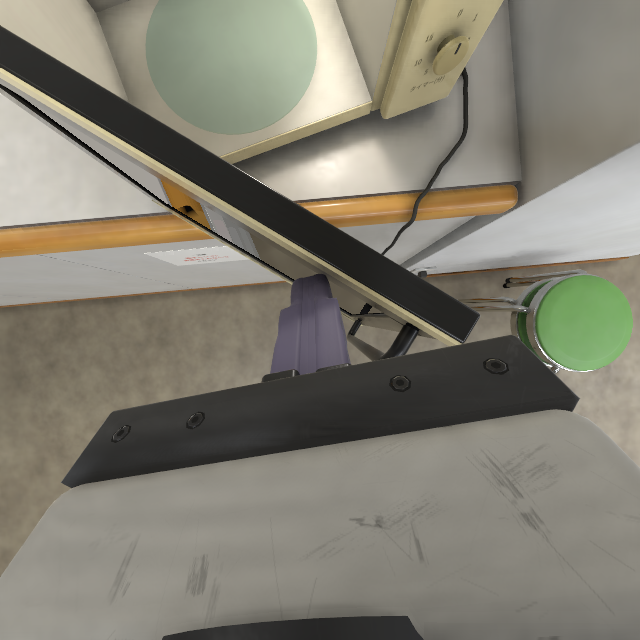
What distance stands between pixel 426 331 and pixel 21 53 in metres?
0.225

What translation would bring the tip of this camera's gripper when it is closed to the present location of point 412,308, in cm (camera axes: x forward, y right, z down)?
(-3.3, 4.6, 1.2)

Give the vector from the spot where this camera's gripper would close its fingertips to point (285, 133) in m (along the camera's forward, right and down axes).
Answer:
(0.233, -0.047, -0.259)

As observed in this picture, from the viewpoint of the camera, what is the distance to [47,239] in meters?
0.429

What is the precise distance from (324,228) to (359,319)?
0.213 meters

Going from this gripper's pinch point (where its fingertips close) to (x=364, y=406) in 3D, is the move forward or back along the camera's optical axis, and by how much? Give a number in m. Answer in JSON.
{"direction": "back", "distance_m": 0.095}

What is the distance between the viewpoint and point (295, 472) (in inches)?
1.88

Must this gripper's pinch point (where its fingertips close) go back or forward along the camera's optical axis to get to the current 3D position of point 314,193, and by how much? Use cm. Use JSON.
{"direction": "forward", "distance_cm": 27.8}

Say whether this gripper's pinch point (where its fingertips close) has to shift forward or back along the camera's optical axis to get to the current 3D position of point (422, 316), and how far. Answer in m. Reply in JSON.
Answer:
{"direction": "back", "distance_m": 0.033}

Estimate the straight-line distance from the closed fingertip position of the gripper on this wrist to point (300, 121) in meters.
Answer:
0.361

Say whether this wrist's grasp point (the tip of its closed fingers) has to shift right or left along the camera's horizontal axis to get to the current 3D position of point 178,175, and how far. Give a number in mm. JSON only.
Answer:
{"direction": "left", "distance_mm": 60}

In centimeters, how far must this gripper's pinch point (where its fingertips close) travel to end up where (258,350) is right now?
119.7

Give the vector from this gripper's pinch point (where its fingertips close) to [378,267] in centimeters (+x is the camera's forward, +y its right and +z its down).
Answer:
(-3.4, 3.1, -0.7)

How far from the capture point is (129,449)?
6.2 centimetres

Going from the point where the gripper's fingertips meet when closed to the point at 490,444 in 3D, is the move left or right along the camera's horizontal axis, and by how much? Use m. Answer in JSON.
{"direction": "right", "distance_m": 0.033}

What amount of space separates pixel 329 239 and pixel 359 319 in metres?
0.211

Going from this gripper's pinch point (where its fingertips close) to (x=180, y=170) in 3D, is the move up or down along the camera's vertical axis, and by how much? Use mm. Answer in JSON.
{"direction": "up", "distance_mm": 51}

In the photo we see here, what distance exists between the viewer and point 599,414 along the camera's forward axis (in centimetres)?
130.8

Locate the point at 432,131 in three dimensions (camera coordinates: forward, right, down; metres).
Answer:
(0.429, 0.186, -0.312)

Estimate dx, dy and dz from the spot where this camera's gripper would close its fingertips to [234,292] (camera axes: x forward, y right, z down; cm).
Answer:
(114.1, -42.2, -12.0)
